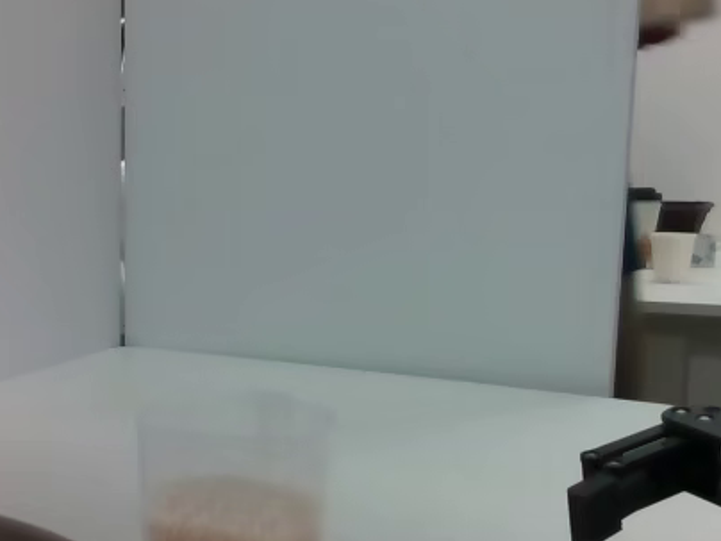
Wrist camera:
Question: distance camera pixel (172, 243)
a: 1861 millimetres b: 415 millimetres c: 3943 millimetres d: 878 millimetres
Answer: d

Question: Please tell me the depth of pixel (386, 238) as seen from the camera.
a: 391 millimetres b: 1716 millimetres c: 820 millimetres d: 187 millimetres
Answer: c

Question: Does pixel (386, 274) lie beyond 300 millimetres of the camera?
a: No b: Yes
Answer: b

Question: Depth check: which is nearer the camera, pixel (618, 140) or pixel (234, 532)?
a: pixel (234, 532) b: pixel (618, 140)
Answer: a

